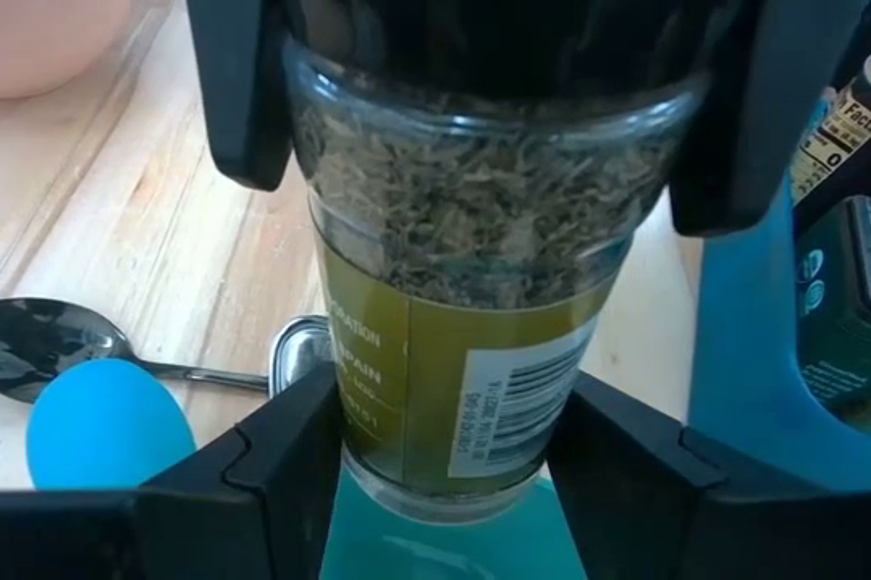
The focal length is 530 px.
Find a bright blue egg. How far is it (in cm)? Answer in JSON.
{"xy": [107, 432], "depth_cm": 13.0}
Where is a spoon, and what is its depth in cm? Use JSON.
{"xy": [25, 338], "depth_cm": 17.6}
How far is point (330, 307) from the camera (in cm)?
7.5
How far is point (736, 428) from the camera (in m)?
0.185
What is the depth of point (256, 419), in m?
0.077
